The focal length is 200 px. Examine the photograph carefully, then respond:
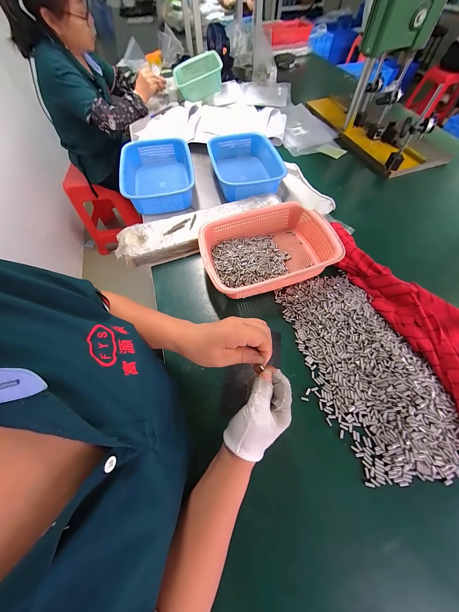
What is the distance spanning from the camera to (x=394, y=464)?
31.6cm

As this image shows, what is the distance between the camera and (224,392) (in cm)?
37.5

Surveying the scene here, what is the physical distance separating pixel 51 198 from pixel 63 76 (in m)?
0.696

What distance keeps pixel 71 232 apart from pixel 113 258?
32.7 cm

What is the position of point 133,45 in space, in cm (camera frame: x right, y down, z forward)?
(-50.6, -136.5, 106.4)

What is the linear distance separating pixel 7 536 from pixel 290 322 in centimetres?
42.3

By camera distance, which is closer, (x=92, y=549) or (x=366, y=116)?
(x=92, y=549)

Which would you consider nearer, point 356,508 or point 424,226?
point 356,508

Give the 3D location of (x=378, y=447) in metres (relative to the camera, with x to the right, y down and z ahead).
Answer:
(0.240, 0.228, 0.328)

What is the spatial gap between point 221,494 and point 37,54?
4.480 ft

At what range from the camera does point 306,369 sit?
0.392 metres

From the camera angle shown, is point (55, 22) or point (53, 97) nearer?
point (55, 22)

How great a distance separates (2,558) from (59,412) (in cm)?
7.0

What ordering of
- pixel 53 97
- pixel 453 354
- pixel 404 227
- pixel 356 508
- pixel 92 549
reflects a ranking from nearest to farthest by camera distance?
pixel 92 549 < pixel 356 508 < pixel 453 354 < pixel 404 227 < pixel 53 97

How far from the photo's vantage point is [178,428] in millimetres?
278

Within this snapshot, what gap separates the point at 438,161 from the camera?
69.2cm

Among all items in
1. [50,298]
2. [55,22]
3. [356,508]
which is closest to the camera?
[50,298]

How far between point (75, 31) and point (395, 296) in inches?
51.08

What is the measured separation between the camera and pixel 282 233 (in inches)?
21.95

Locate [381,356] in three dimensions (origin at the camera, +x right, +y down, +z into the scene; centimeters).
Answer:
(28.3, 9.3, 37.8)

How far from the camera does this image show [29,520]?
0.410 ft

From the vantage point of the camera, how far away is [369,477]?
1.019 ft

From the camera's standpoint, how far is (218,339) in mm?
256
